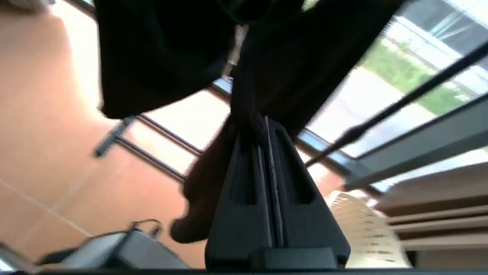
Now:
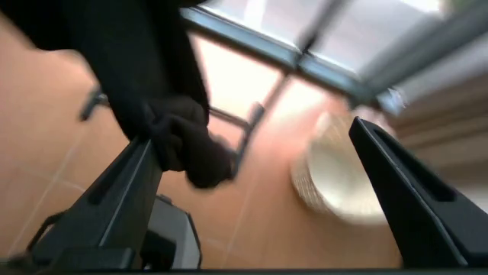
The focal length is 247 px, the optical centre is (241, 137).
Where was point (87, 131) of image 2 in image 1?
[98, 168]
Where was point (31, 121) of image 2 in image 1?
[44, 148]
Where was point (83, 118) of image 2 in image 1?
[97, 154]
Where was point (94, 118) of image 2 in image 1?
[108, 155]
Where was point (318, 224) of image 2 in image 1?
out of view
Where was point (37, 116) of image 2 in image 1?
[52, 144]
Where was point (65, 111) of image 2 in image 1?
[81, 144]
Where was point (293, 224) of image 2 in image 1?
out of view
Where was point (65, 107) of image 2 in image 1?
[82, 140]
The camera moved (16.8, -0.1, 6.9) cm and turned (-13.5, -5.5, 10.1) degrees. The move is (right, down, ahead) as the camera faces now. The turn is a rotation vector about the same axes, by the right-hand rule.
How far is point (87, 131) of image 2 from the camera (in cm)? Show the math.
Match in image 1: (98, 168)
Lens distortion: small
With the camera's turn undone = (98, 168) rotated by (13.5, 5.5, -10.1) degrees = (132, 131)
Parallax in x = 132 - 87 = 45 px
Pixels from centre = 132 - 241 = -109 px
Depth = (focal length · move right - pixels from centre · move ahead) / parallax = (247 · 16.8 - (-109) · 6.9) / 45 = (4149.6 - (-752.1)) / 45 = 4901.7 / 45 = 108.9 cm
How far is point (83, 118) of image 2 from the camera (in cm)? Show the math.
Match in image 1: (97, 154)
Lens distortion: small
With the camera's turn undone = (97, 154) rotated by (13.5, 5.5, -10.1) degrees = (127, 118)
Parallax in x = 127 - 83 = 44 px
Pixels from centre = 127 - 241 = -114 px
Depth = (focal length · move right - pixels from centre · move ahead) / parallax = (247 · 16.8 - (-114) · 6.9) / 44 = (4149.6 - (-786.6)) / 44 = 4936.2 / 44 = 112.2 cm
